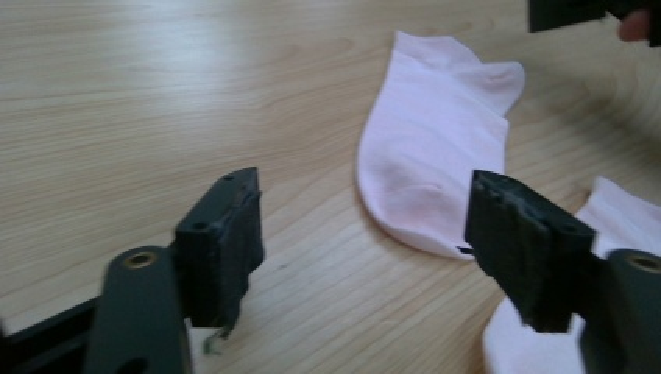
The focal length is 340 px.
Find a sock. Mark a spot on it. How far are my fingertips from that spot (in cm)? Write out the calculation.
Where the fingertips would meet: pixel (360, 193), depth: about 11.2 cm
Sock: pixel (434, 134), depth: about 20.2 cm
Ahead = object depth - fingertip depth = 20.2 - 11.2 = 9.0 cm
Right of the fingertips: about 5.2 cm
Down from the fingertips: about -3.3 cm
Straight-line distance = sqrt(ahead^2 + right^2 + down^2) = sqrt(9.0^2 + 5.2^2 + (-3.3)^2) = 10.9 cm
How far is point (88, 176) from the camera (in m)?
0.135
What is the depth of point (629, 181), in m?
0.223
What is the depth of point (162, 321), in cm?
5.2
